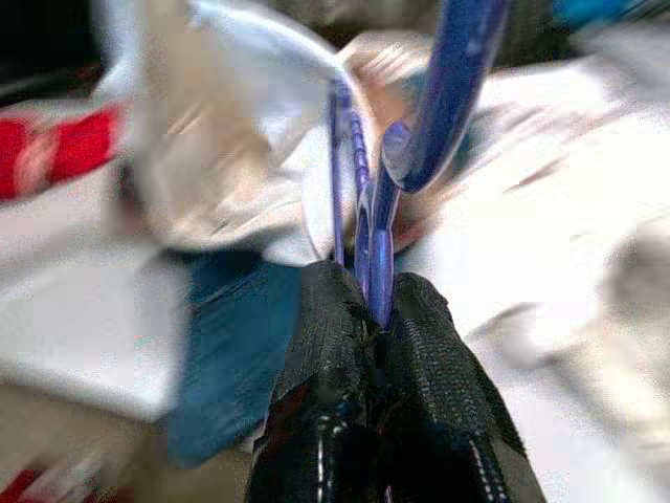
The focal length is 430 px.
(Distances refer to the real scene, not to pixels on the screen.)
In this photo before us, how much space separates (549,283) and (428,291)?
0.19 m

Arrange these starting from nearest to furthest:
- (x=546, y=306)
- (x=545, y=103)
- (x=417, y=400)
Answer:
1. (x=417, y=400)
2. (x=546, y=306)
3. (x=545, y=103)

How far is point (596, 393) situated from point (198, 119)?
0.861 feet

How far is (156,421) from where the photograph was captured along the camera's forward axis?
0.24m

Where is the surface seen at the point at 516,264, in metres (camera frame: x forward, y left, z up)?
(0.252, -0.107, -0.009)

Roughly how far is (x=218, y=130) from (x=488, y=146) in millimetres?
204

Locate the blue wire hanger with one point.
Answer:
(440, 94)

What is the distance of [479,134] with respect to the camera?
1.085ft

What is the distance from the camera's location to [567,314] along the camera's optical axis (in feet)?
0.75

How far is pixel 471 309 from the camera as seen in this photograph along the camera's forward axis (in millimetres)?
240

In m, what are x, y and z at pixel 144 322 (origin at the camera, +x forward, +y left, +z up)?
(0.311, 0.141, -0.054)

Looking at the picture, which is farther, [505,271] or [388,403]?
[505,271]

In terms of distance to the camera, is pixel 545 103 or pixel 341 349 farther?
pixel 545 103

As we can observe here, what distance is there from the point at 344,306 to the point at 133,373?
247 mm

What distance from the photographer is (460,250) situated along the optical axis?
0.869 feet

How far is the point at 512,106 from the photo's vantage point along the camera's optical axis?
0.34 m

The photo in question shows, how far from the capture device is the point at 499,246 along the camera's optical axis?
0.26 meters

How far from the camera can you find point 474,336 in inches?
9.22
